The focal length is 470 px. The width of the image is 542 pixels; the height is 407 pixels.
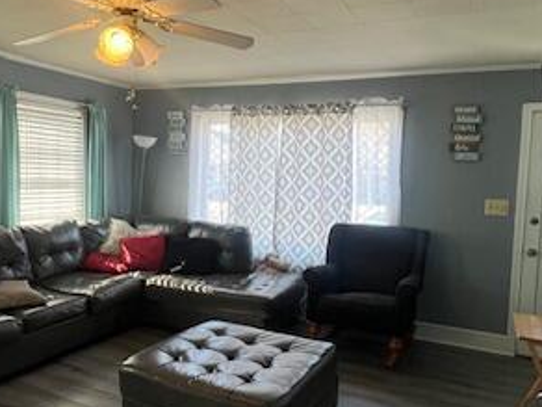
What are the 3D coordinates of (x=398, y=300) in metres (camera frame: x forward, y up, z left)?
(3.57, -0.73, -0.94)

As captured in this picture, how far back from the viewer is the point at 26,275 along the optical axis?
3683 millimetres

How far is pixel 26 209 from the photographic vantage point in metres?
4.33

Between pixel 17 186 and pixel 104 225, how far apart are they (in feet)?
3.03

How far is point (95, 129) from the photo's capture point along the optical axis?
4885 mm

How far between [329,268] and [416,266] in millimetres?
721

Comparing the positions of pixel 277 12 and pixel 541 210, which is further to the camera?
pixel 541 210

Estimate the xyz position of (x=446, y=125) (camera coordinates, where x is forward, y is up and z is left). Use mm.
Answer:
(4147, 672, -1502)

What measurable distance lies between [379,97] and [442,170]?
86 cm

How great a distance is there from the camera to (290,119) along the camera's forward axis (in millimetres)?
4647

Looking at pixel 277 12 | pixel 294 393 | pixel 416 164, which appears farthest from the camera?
pixel 416 164

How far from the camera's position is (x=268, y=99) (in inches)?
189

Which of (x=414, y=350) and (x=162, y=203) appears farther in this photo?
(x=162, y=203)

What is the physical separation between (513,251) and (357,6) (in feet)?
8.23

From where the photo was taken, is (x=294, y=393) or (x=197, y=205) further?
(x=197, y=205)

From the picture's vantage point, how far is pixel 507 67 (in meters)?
3.95

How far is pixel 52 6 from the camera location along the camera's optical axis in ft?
9.14

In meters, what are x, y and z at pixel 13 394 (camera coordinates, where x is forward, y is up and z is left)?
(2.80, -1.18, 1.60)

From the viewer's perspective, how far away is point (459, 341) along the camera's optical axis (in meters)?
4.15

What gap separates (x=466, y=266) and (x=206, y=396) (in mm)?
2856

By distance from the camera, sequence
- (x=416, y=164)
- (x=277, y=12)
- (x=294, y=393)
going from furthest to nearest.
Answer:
(x=416, y=164) > (x=277, y=12) > (x=294, y=393)

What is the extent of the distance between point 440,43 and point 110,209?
12.4 feet

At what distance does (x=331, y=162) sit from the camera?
4.51m
